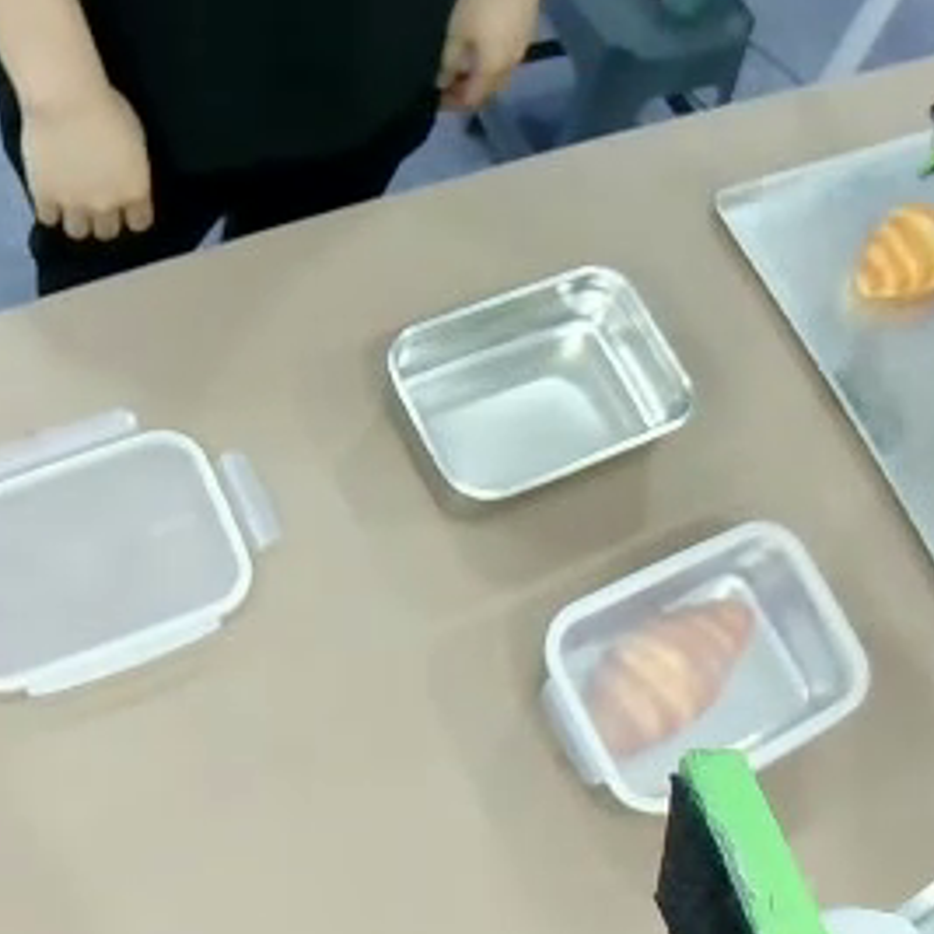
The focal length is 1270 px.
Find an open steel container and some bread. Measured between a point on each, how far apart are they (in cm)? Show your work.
Open steel container: pixel (543, 383), depth ≈ 85.9 cm
Bread: pixel (914, 257), depth ≈ 89.4 cm
Gap across the image ≈ 32.0 cm
Depth gap = 89.4 - 85.9 = 3.5 cm
Straight-line distance = √(gap across the image² + depth gap²) = √(32.0² + 3.5²) = 32.2 cm
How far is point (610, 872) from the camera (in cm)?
71.6
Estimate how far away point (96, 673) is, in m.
0.732
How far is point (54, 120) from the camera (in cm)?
73.5
